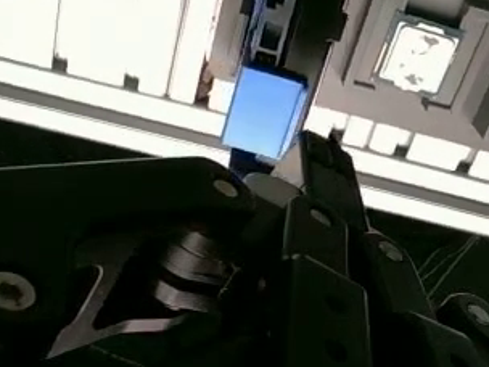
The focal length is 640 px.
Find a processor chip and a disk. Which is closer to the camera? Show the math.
Processor chip: pixel (415, 53), depth: about 32.3 cm
Disk: pixel (267, 110), depth: about 19.2 cm
Depths: 19.2 < 32.3
Closer to the camera: disk
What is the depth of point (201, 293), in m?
0.113
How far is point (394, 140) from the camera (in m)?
0.368
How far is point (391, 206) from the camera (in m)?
0.391
